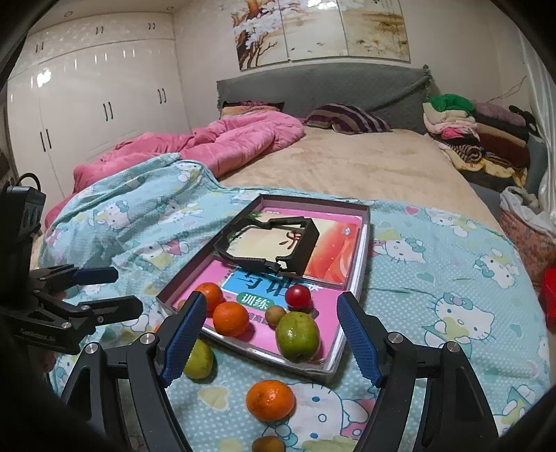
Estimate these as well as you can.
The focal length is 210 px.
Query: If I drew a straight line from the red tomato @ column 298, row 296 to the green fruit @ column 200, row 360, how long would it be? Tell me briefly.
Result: Estimated: 12.7 cm.
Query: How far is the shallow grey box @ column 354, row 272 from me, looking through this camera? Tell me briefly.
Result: Close to 26.6 cm.
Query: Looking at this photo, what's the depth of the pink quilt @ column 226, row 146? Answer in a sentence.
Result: It's 72.4 cm away.
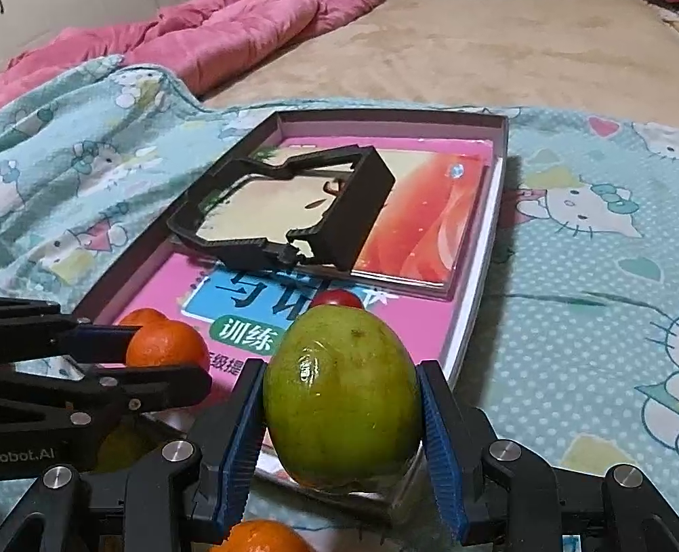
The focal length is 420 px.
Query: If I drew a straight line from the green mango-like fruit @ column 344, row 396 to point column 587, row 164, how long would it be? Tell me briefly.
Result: Estimated: 30.0 cm.
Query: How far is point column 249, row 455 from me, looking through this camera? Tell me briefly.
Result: Close to 9.1 cm.
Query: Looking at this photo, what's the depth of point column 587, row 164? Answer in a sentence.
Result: It's 28.7 cm away.
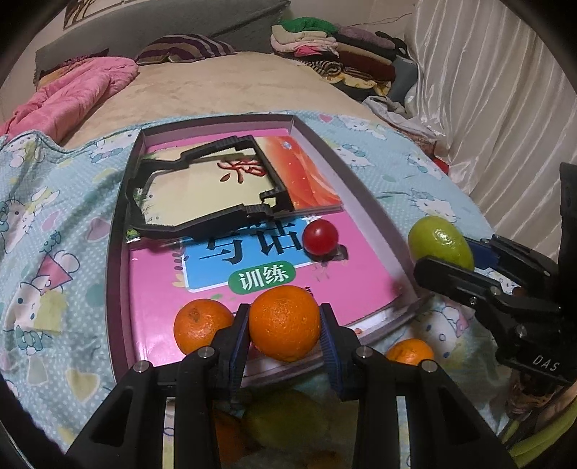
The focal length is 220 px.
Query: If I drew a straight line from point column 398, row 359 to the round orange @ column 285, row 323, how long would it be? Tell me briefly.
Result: Estimated: 9.0 cm.
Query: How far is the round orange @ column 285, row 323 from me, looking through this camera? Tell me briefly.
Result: Close to 10.0 cm.
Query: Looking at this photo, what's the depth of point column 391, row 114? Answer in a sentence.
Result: It's 105.8 cm away.
